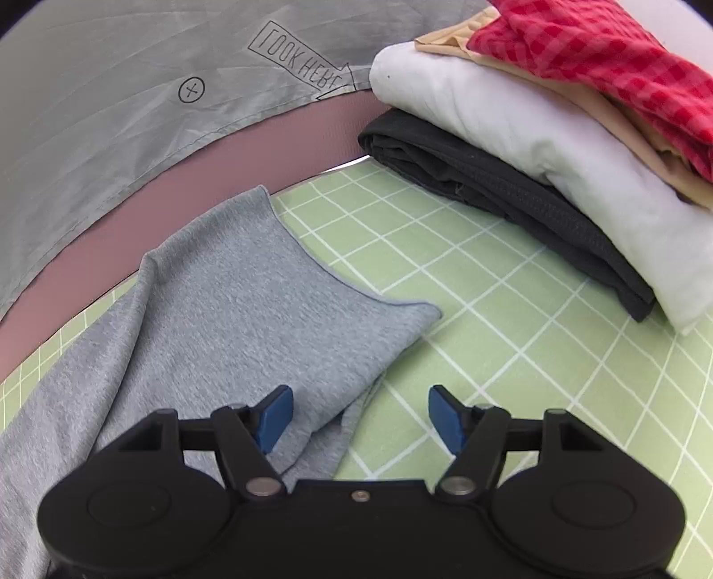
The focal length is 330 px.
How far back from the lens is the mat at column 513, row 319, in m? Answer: Around 0.208 m.
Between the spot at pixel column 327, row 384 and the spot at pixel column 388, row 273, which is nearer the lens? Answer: The spot at pixel column 327, row 384.
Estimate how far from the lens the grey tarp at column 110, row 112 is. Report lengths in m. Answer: Around 0.180 m.
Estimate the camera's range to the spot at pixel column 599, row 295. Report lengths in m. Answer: Around 0.216 m.
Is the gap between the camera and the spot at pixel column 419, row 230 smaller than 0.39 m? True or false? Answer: True.
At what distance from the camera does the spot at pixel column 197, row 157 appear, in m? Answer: Around 0.258 m.
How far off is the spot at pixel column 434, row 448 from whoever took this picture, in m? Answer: Around 0.157 m.
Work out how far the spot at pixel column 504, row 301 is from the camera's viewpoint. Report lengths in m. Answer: Around 0.219 m.
